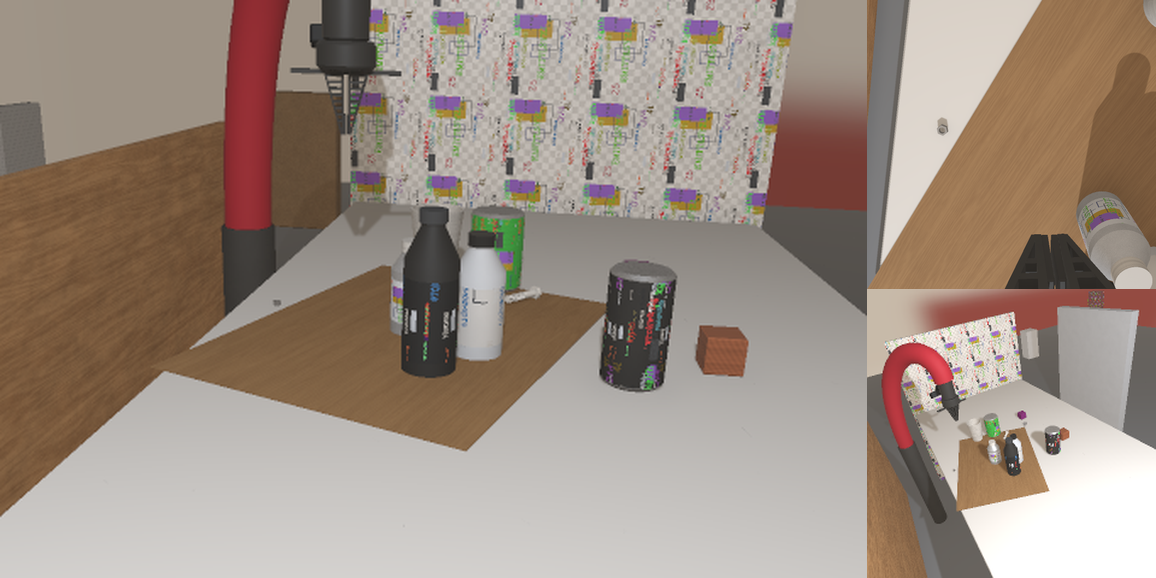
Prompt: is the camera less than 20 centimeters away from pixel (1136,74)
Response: no

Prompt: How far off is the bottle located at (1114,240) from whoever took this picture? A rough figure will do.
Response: Somewhere near 27 centimeters.

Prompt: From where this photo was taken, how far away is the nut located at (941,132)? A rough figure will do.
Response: The depth is 33 centimeters.

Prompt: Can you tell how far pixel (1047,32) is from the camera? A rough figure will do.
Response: About 30 centimeters.

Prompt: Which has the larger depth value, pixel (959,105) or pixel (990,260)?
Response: That would be pixel (990,260).

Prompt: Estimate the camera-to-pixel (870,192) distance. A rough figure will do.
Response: I'd say 103 centimeters.

